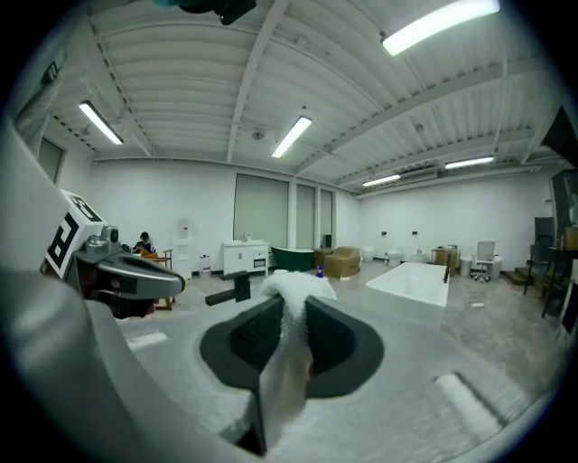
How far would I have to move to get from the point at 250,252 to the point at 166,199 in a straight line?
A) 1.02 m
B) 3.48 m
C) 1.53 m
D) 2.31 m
D
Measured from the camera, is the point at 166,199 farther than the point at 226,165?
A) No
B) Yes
A
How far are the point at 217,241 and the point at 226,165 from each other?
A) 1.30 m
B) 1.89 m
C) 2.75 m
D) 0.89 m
B
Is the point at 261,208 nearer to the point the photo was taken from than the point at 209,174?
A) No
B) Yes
A
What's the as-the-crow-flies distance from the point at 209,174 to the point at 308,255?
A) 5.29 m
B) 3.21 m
B
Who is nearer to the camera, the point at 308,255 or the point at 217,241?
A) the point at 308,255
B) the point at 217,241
B
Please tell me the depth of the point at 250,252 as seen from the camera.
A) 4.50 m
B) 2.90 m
B
